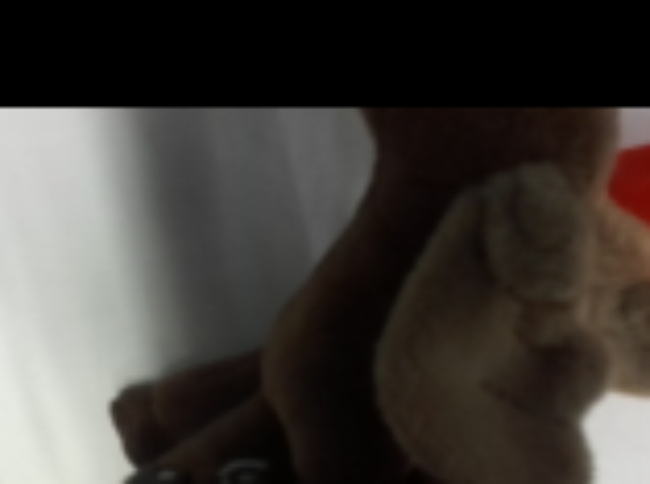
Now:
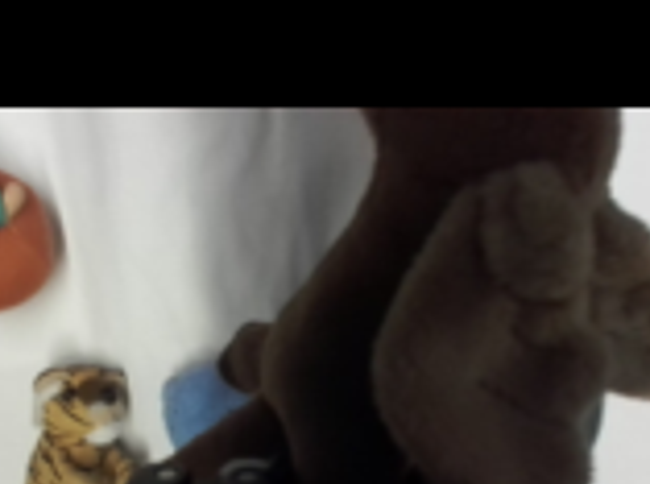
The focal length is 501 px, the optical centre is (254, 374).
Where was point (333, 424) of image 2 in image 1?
moved
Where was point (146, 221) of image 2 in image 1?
out of view
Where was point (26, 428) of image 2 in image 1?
out of view
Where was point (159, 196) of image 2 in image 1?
out of view
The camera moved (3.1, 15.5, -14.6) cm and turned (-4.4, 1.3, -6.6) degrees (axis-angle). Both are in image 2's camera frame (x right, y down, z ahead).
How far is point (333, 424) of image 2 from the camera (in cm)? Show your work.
Match in image 1: it moved, so can't triangulate
Depth ≈ 11.4 cm
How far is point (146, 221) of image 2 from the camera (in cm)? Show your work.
Match in image 1: out of view, so can't triangulate
Depth ≈ 35.6 cm
